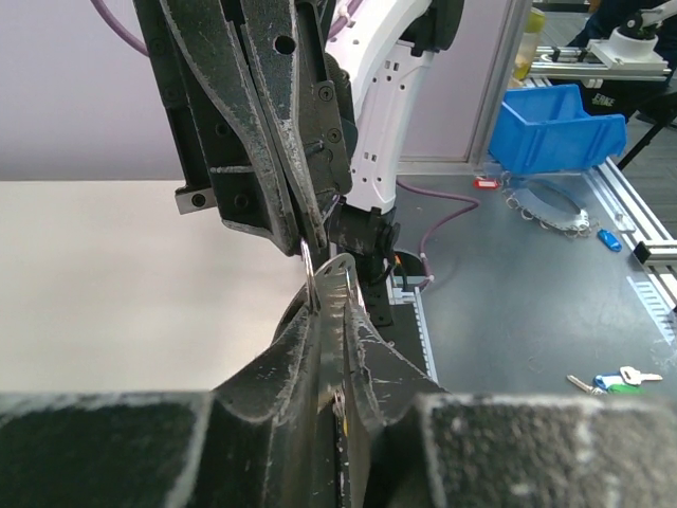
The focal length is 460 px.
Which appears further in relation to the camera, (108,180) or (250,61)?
(108,180)

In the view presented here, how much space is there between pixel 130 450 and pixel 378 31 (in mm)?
388

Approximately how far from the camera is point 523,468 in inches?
1.22

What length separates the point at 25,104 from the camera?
0.796 meters

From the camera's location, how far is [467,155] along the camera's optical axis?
915mm

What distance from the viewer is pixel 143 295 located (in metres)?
0.664

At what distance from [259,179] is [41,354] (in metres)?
0.605

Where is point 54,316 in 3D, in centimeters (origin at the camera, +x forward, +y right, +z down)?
(63.3, -40.1, 8.9)

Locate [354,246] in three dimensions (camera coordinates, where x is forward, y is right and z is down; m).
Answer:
(0.593, 0.021, -0.010)

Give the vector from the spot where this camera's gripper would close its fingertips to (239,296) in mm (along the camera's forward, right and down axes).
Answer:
(518, -143, 45)

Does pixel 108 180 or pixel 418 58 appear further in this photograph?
pixel 108 180

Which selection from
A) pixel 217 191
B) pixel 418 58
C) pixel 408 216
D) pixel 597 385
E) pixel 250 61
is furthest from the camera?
pixel 408 216

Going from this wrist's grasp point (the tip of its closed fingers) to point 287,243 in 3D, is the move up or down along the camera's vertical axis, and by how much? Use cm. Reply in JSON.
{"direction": "up", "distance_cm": 2.1}

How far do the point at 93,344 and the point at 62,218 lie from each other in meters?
0.288

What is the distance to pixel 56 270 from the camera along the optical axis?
2.267ft

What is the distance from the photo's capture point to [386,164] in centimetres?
54.1

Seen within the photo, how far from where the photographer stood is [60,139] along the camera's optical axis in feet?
2.782

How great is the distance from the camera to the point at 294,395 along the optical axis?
0.248ft

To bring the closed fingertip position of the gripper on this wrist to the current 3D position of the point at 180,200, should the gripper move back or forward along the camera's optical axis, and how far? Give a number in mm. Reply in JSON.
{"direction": "forward", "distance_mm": 49}

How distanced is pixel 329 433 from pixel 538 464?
0.540 m

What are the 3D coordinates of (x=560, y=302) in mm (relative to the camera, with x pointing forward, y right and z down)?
(675, 329, 71)

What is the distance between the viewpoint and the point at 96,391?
22.00 inches

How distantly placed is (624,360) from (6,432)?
71.8cm

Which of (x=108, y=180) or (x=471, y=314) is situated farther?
(x=108, y=180)

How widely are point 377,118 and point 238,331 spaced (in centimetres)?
33.7

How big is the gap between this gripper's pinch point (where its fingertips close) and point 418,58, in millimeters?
414

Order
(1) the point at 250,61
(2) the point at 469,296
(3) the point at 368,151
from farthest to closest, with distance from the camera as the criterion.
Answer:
1. (2) the point at 469,296
2. (3) the point at 368,151
3. (1) the point at 250,61
